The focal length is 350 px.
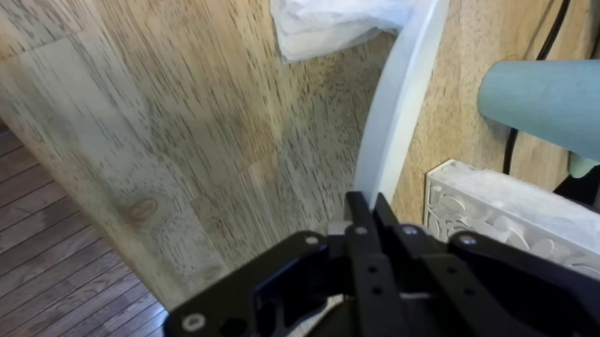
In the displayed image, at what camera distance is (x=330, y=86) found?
9.19 inches

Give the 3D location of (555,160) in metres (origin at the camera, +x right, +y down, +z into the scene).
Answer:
(0.413, -0.013, 0.569)

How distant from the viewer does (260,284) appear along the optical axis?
0.318 ft

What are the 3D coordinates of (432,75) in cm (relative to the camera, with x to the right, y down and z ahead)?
(11.1, -7.8, 29.5)

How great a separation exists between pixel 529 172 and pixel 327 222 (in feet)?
1.31

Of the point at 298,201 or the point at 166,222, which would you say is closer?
the point at 166,222

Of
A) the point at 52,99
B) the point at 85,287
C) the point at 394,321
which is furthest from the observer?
the point at 85,287

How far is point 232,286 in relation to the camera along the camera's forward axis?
97 mm

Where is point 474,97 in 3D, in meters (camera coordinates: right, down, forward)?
(0.172, -0.070, 0.347)

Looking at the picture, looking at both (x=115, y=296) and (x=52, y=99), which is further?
(x=115, y=296)

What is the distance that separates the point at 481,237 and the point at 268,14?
14.9 centimetres

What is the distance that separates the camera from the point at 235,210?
22.2 cm

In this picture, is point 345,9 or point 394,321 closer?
point 394,321

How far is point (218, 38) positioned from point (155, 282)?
14.3cm

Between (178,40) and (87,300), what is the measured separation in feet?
3.65

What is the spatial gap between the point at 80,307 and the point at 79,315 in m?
0.03

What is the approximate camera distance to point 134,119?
0.17 metres

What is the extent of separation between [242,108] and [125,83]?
0.06 m

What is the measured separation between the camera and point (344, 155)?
264mm

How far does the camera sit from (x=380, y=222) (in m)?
0.14

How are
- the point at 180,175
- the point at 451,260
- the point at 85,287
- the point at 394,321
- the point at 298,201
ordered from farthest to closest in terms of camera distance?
the point at 85,287 > the point at 298,201 > the point at 180,175 > the point at 451,260 > the point at 394,321

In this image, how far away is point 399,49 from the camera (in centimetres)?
15.7

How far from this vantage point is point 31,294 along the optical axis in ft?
3.04
